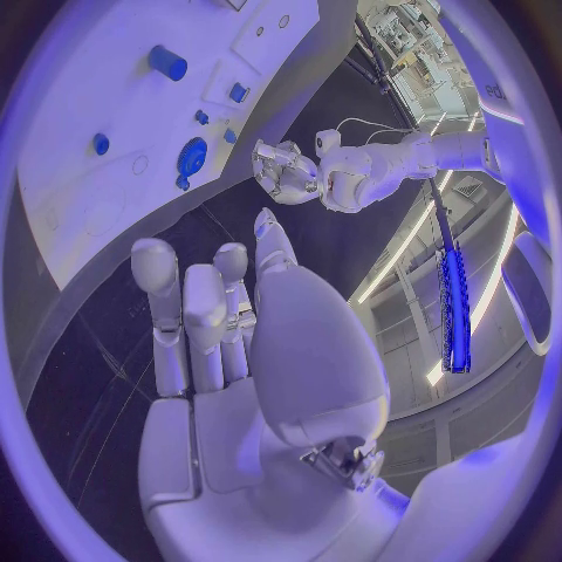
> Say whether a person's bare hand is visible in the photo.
No
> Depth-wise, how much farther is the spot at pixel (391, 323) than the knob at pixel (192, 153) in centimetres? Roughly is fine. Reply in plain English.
My estimate is 211 cm.
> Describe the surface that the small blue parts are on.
A white board or tabletop
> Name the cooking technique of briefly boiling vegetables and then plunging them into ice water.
Blanching
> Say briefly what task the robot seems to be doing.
Handling small blue parts on a board
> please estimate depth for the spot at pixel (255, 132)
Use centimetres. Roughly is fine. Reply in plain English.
Close to 37 cm.
